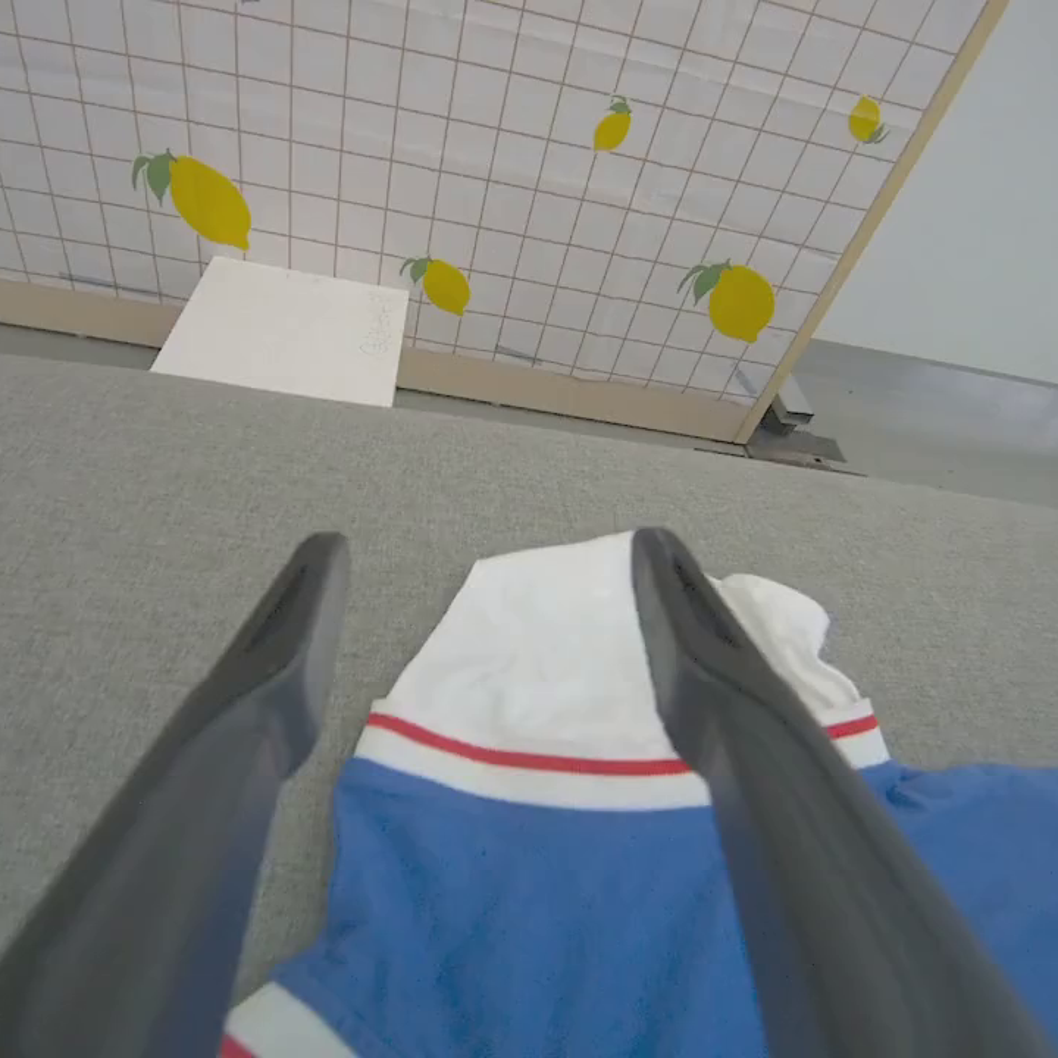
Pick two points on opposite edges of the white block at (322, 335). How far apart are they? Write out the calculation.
Real size ~ 22.6 cm
Edge pixels: (181, 313), (400, 348)
Apparent size = sqrt((400 - 181)**2 + (348 - 313)**2) = 222 px
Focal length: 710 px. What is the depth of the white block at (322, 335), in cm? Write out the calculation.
Distance = focal length * real size / apparent size = 710 * 22.6 / 222 = 72.3 cm
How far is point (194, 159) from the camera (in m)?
0.724
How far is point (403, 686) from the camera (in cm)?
22.5
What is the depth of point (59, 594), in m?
0.236
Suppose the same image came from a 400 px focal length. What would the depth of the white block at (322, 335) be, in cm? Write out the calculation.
Distance = focal length * real size / apparent size = 400 * 22.6 / 222 = 40.7 cm
